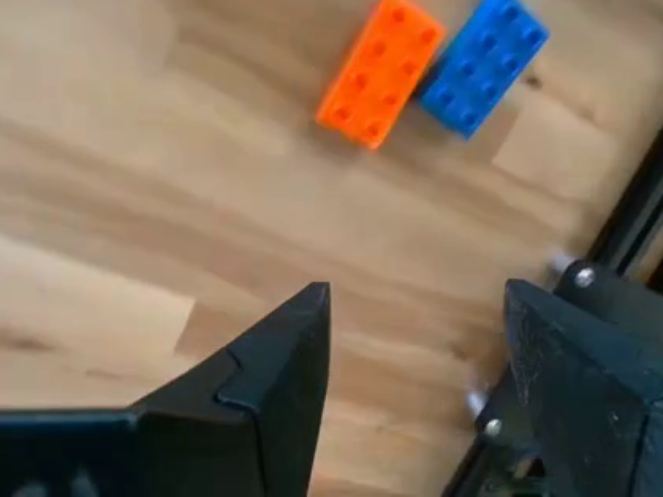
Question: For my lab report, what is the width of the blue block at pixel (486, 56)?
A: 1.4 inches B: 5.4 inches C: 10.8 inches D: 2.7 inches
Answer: A

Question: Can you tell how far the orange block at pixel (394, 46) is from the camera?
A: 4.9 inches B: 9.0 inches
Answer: B

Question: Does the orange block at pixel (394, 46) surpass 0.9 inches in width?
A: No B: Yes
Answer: B

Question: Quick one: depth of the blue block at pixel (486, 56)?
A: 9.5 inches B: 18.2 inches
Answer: A

